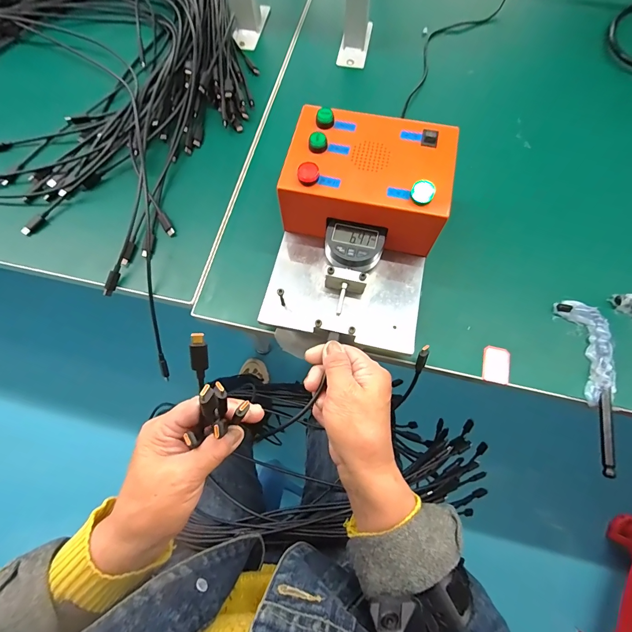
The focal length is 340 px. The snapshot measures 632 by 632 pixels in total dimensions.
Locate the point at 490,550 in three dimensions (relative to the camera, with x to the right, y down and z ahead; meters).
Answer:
(0.597, 0.800, 1.155)

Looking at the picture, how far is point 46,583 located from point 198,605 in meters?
0.113

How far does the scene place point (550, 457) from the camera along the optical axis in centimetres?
112.6

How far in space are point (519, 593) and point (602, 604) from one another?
0.748 ft

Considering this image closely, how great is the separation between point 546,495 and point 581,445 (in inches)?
7.70

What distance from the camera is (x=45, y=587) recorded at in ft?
0.741

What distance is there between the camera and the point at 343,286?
1.043 ft

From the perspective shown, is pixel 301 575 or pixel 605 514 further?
pixel 605 514

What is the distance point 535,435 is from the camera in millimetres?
1200

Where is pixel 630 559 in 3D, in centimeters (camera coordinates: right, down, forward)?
(78.5, 60.8, 84.5)

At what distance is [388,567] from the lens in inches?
9.45

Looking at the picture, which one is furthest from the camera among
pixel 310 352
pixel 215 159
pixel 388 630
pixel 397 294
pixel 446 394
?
pixel 446 394

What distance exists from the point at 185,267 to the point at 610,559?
4.119 feet

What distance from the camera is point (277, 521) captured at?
0.412 m

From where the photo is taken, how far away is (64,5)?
53.1 centimetres

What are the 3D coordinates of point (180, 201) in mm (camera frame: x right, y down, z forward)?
(-160, -135, 400)

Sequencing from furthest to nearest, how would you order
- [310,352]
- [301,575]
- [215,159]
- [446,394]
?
[446,394], [215,159], [310,352], [301,575]

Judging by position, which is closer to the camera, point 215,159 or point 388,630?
point 388,630

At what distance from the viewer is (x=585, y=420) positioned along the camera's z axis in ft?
3.514

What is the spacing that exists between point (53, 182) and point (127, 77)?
187 millimetres

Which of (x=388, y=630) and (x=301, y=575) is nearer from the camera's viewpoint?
(x=388, y=630)

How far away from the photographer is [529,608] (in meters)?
0.986

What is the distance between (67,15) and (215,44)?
0.284m
